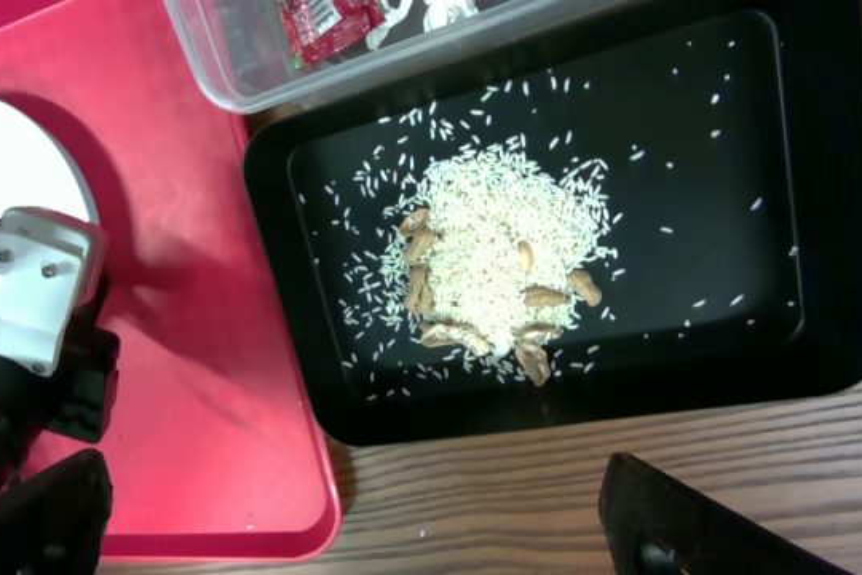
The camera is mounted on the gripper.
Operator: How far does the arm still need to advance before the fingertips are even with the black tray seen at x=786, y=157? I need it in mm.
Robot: It's 177 mm.
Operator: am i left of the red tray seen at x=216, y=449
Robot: nope
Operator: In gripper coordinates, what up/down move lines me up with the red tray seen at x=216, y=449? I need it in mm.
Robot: The up/down offset of the red tray seen at x=216, y=449 from the tool axis, in the gripper's own frame, is 192 mm down.
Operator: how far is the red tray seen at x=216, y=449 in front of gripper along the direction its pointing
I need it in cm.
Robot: That'd be 21.9 cm.
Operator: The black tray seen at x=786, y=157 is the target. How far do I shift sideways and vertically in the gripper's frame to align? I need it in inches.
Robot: It's 8.0 in to the right and 1.0 in up.
